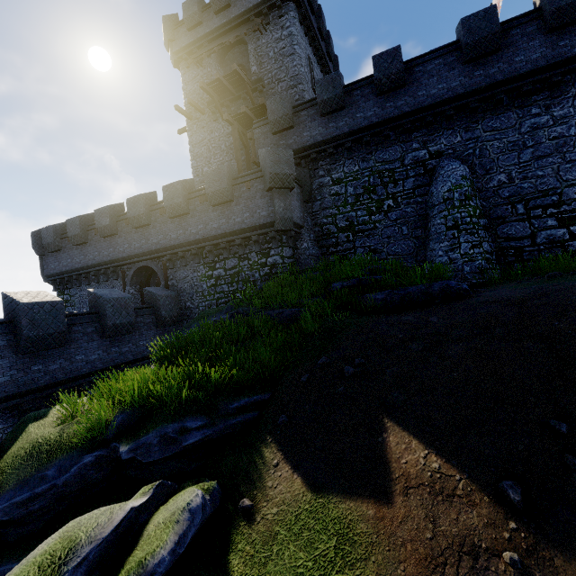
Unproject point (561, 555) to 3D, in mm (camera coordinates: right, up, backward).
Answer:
(3266, -3201, -3443)

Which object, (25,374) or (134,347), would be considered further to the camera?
(134,347)

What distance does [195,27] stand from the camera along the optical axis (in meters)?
21.4

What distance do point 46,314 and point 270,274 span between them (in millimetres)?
9254

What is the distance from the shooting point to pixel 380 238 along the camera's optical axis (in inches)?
608

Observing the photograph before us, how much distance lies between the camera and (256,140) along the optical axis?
17.7 meters

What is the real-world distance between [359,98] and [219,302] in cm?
1332

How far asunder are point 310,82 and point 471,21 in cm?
1053

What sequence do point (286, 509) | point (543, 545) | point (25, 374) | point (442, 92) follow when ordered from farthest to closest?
point (442, 92)
point (25, 374)
point (286, 509)
point (543, 545)

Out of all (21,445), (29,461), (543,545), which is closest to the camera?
(543,545)

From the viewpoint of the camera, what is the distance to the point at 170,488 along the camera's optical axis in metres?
5.04

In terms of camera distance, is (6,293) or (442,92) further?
(442,92)

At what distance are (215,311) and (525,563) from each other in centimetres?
1163

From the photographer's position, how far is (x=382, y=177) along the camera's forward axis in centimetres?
1533

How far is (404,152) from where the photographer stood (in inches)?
585

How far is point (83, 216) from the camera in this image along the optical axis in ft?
64.9

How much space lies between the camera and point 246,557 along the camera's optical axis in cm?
425

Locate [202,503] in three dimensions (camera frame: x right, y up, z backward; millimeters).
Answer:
(-1256, -3184, -4254)

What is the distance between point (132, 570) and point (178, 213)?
51.3 ft

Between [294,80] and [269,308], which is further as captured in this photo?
[294,80]

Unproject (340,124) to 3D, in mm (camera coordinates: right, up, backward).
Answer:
(2856, 8862, -15625)

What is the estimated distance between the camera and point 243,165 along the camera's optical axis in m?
20.7

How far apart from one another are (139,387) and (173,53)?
86.1 feet
